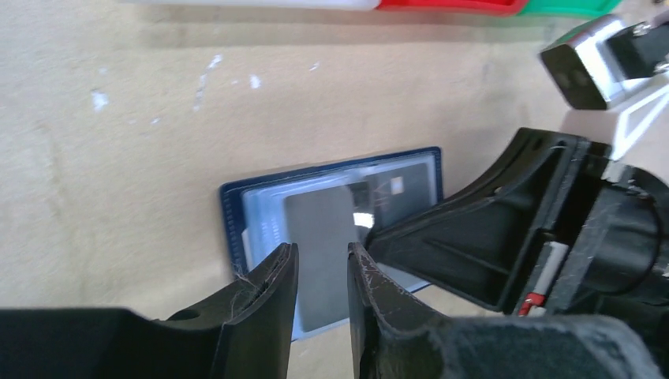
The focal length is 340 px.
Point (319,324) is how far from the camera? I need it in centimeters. 20.8 centimeters
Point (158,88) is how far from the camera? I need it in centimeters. 15.8 centimeters
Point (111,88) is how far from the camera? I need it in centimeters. 14.9 centimeters
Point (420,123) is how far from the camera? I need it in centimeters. 24.1 centimeters
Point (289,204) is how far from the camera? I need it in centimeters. 19.1 centimeters
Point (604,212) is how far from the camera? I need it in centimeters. 15.6 centimeters
